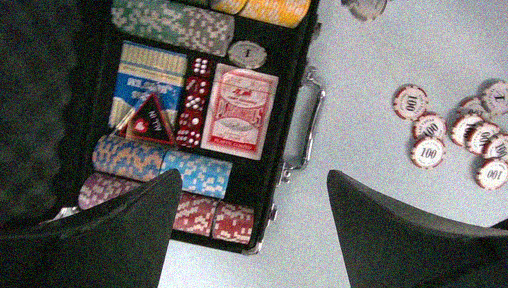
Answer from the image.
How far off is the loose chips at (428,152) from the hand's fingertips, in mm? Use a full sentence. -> The straight-line distance between the gripper tips and the loose chips at (428,152) is 256 mm.
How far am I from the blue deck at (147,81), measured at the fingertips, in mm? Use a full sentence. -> The blue deck at (147,81) is located 178 mm from the end effector's fingertips.
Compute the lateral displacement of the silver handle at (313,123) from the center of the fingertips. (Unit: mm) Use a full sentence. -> The horizontal offset in the image from the tool tip to the silver handle at (313,123) is 68 mm to the right.
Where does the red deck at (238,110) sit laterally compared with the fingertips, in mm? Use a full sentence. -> Laterally, the red deck at (238,110) lies away from the gripper tips by 15 mm to the left.
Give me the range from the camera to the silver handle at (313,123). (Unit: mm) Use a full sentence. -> The scene depth at the silver handle at (313,123) is 290 mm.
